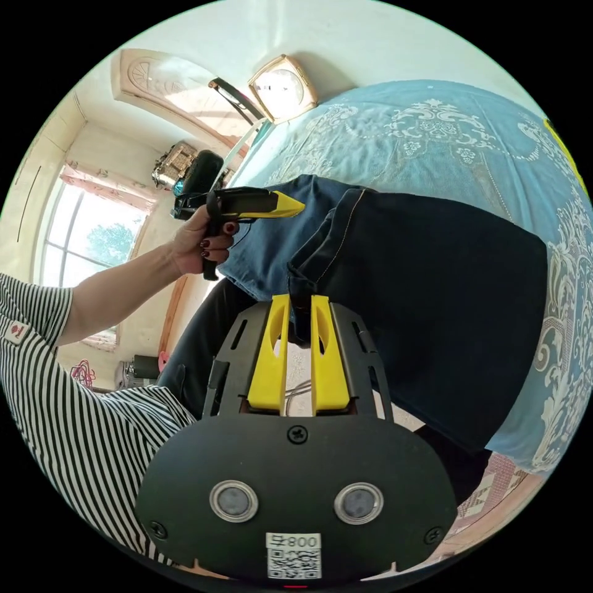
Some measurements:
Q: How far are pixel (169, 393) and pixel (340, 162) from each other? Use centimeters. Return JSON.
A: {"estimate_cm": 73}
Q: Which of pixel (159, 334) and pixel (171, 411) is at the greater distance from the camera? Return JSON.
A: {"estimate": "pixel (159, 334)"}
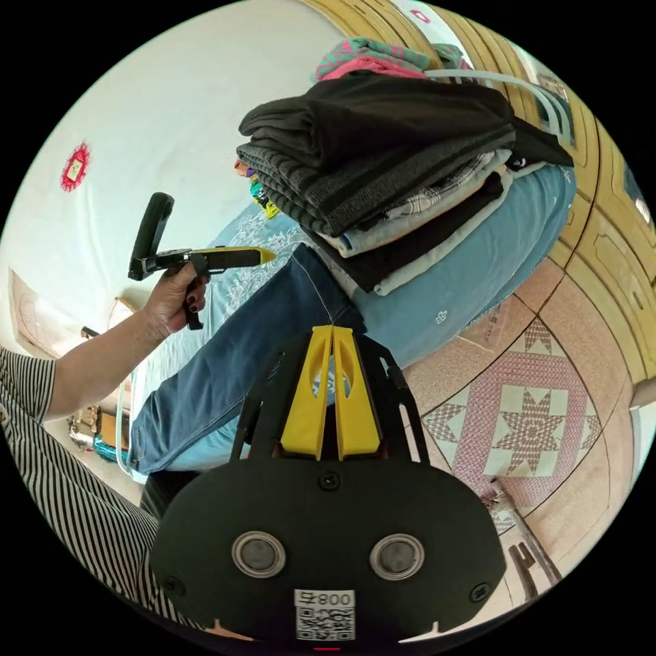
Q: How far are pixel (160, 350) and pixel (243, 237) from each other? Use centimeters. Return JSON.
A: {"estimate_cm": 108}
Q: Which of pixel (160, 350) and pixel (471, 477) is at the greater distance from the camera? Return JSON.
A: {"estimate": "pixel (160, 350)"}
